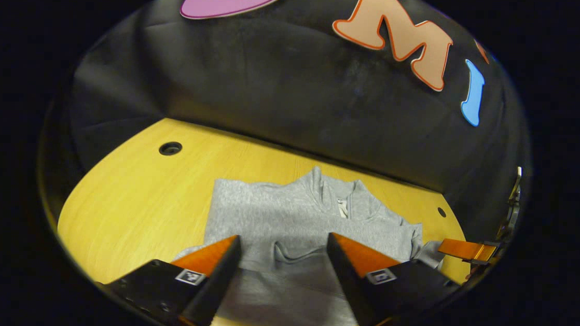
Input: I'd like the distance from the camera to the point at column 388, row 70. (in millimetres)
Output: 250 millimetres.
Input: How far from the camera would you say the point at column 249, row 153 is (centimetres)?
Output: 34.2 centimetres.
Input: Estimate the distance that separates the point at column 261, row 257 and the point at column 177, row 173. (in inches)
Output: 8.0 inches.
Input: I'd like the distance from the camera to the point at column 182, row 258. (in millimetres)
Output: 81 millimetres.
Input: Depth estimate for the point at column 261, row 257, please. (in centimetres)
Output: 15.6 centimetres.
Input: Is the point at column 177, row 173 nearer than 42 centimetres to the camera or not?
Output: Yes.
